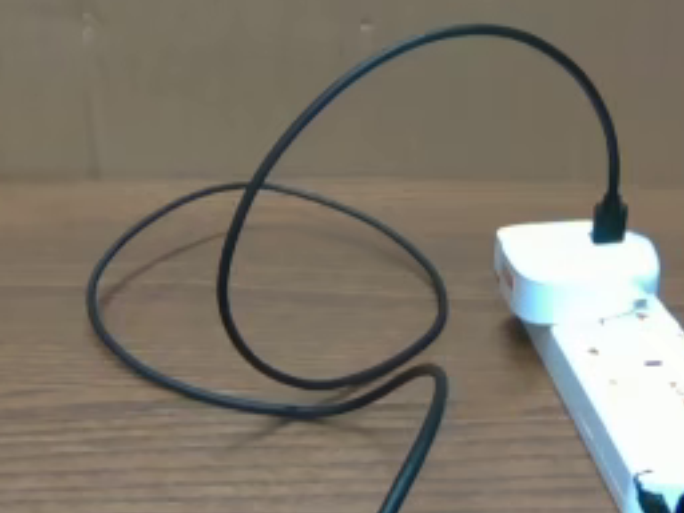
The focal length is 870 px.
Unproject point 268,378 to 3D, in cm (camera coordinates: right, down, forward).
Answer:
(-3.6, 5.8, 41.8)

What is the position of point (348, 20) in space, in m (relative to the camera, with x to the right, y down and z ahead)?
(0.003, -0.157, 0.573)

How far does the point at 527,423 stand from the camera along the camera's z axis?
1.293 feet

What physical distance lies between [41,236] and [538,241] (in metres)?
0.309

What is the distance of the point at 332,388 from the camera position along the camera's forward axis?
0.410 metres

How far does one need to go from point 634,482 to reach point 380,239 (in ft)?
0.795

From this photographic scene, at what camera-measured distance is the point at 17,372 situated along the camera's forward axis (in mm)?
416

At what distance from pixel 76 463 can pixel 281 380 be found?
10.0cm

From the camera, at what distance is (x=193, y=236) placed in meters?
0.546

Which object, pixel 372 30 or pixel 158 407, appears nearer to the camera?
pixel 158 407

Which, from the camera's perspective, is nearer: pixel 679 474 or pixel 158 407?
pixel 679 474

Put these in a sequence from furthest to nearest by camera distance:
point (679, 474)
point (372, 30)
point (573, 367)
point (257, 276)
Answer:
point (372, 30) > point (257, 276) > point (573, 367) > point (679, 474)

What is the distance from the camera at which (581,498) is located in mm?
356

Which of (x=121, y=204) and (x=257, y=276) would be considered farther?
(x=121, y=204)

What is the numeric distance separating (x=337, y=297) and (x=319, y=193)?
14.1 cm

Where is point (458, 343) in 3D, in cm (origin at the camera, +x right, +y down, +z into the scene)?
(5.7, 4.3, 44.6)

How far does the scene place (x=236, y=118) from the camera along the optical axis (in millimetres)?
606

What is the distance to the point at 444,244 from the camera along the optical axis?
1.766 feet

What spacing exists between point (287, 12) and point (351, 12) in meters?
0.042

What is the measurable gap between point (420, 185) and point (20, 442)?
1.107ft

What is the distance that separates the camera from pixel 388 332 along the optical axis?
45.5cm

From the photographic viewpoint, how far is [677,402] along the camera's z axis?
37.1 cm

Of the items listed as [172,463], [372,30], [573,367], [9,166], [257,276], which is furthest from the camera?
[9,166]
